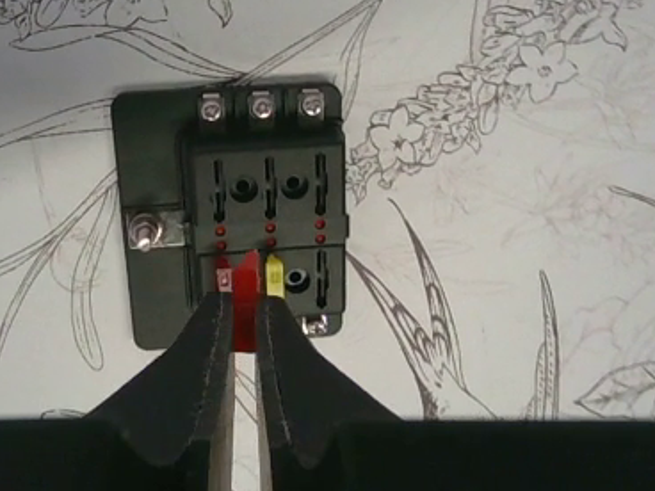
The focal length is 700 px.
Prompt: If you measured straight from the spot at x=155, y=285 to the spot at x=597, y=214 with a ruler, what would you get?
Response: Approx. 15.3 cm.

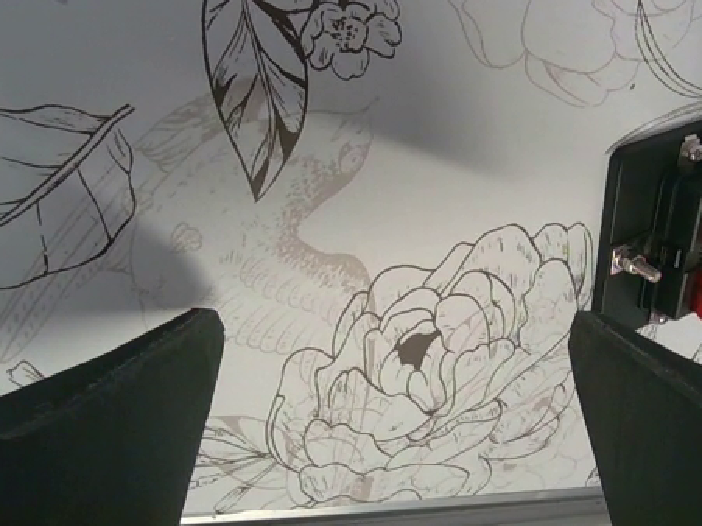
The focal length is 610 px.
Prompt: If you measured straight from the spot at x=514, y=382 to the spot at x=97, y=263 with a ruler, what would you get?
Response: Approx. 15.9 cm.

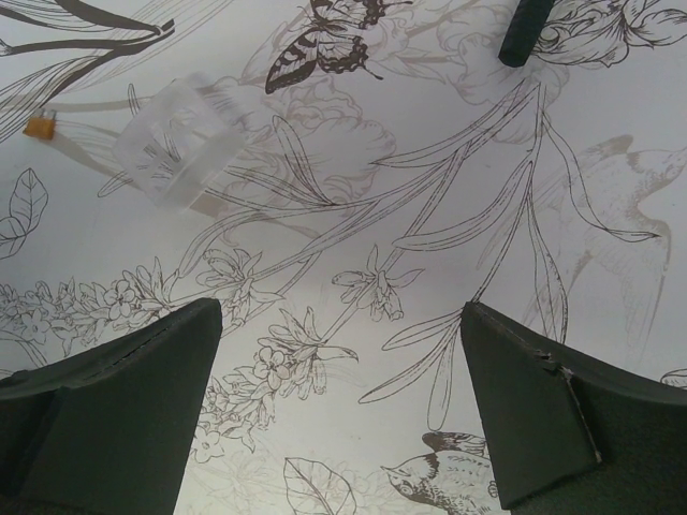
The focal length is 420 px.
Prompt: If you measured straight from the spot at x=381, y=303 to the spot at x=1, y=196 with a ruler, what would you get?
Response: Approx. 25.6 cm.

